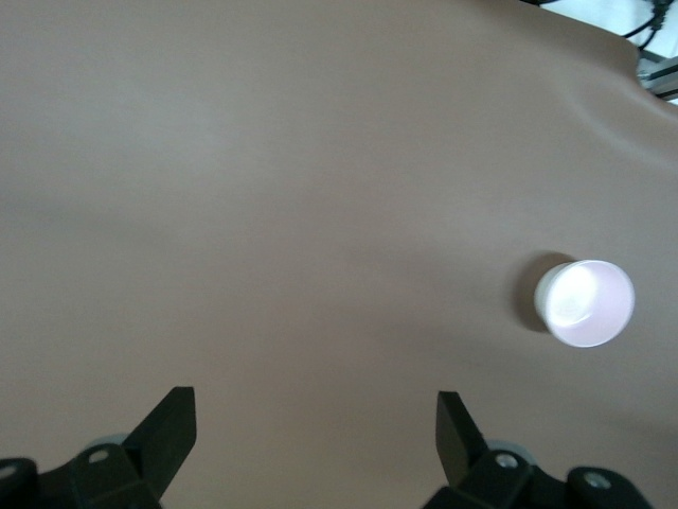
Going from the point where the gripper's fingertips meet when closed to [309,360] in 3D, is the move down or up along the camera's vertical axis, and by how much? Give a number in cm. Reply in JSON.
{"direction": "down", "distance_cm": 8.2}

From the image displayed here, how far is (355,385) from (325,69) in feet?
1.432

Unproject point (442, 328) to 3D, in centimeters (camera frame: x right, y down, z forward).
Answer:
(14.4, 10.0, 59.2)

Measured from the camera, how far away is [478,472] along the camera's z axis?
4.06 inches

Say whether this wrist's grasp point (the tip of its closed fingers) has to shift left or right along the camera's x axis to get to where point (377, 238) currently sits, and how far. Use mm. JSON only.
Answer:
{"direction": "right", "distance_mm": 59}

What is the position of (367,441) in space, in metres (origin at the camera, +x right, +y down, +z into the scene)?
(0.037, 0.272, 0.610)

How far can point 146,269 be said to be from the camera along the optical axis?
55.5 centimetres

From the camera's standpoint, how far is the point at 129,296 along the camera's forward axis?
1.832 ft

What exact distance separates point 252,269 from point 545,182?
16.68 inches

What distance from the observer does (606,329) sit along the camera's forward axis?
0.574 m

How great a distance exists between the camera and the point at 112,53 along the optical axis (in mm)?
513

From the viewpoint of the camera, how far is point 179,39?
515mm

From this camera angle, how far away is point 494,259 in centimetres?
58.2

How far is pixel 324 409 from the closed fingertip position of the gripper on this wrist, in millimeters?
463

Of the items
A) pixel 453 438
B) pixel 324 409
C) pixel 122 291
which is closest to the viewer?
pixel 453 438

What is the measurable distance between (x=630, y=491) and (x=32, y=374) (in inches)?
27.33

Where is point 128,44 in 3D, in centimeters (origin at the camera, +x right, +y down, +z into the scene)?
(-26.9, -27.1, 51.2)

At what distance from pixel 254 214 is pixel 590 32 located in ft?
1.673

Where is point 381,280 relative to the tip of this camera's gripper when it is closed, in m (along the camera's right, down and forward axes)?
(0.066, -0.032, 0.412)

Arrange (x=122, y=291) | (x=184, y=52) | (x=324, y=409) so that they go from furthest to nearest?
(x=324, y=409)
(x=122, y=291)
(x=184, y=52)

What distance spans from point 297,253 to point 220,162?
0.157 metres

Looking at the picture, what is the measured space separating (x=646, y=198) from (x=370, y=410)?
0.501 metres

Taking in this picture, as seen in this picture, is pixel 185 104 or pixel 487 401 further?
pixel 487 401

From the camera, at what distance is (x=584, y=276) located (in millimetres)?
573

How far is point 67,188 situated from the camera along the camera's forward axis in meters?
0.533

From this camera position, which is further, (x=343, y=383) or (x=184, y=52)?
(x=343, y=383)

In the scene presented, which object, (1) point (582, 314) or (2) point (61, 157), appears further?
(1) point (582, 314)
